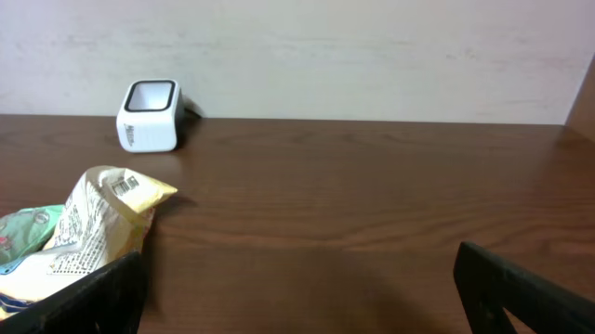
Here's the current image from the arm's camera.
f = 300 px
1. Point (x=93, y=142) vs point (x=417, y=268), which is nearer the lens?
point (x=417, y=268)
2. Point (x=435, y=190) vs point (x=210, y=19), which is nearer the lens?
point (x=435, y=190)
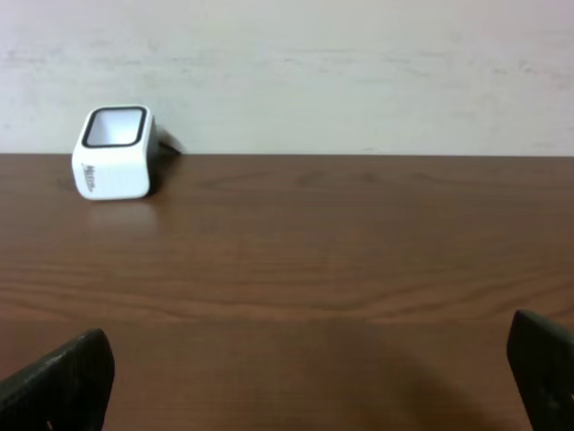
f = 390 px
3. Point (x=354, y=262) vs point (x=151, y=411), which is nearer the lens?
point (x=151, y=411)
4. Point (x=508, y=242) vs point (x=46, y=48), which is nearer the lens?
point (x=508, y=242)
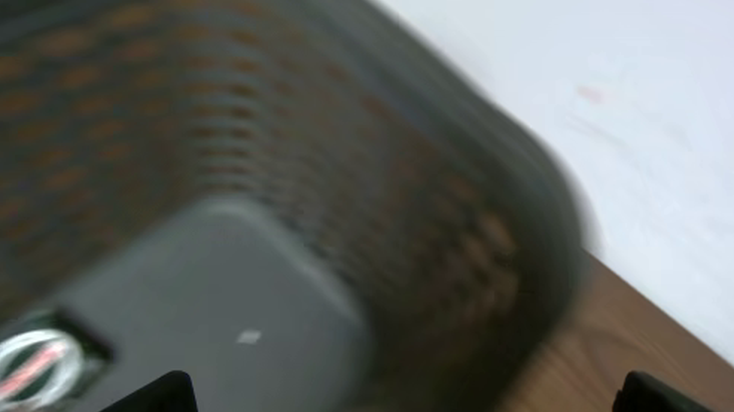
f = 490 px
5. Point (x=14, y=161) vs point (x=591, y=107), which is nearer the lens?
point (x=14, y=161)
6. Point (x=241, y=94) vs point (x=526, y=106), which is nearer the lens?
point (x=241, y=94)
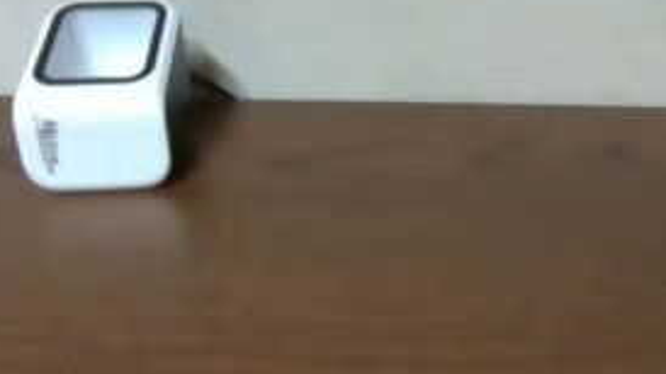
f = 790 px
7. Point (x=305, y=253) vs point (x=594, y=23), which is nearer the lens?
point (x=305, y=253)
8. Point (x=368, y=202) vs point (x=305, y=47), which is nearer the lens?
point (x=368, y=202)
